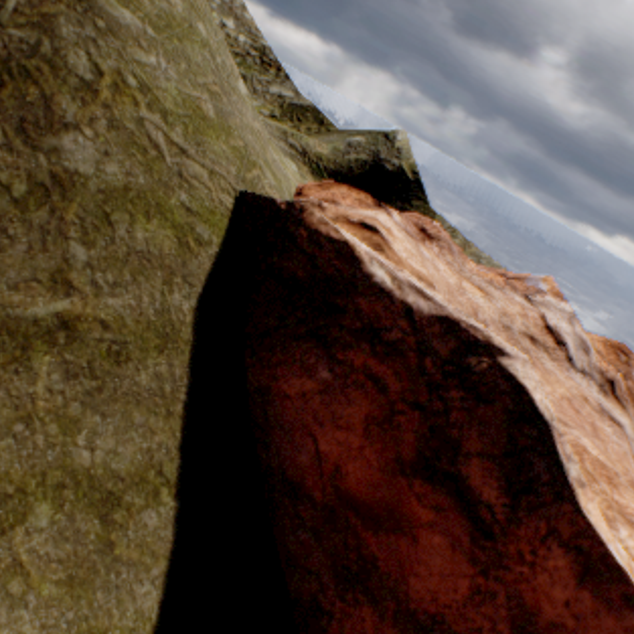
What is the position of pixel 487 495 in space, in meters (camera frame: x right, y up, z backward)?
(4.03, -4.35, -16.13)

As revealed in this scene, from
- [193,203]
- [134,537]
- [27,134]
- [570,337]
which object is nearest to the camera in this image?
[134,537]

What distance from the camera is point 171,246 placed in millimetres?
17845

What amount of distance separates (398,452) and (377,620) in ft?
13.8

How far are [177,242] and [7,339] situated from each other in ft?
19.0

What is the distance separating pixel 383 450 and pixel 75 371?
317 inches

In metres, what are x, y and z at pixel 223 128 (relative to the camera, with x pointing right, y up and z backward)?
(-3.13, 6.10, -21.32)

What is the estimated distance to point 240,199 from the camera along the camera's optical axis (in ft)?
68.2

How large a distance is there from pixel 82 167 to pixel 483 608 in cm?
1463

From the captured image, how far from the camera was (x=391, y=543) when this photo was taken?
1663cm

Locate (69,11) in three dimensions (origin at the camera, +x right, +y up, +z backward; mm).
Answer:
(-7003, 8576, -18016)

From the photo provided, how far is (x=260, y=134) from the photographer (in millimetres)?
24337

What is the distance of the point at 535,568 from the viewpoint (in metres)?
15.4

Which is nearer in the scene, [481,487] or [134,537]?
[134,537]

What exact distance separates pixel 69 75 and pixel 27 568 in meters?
12.6

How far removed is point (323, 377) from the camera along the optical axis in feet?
58.8

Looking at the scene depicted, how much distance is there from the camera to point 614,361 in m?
31.5

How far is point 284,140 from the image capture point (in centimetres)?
3661

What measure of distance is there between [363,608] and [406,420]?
4.92 meters

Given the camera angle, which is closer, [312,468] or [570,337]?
[312,468]

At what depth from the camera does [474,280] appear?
26.4 m

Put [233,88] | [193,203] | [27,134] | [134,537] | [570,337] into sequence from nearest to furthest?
[134,537] < [27,134] < [193,203] < [233,88] < [570,337]

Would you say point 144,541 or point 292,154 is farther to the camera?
point 292,154
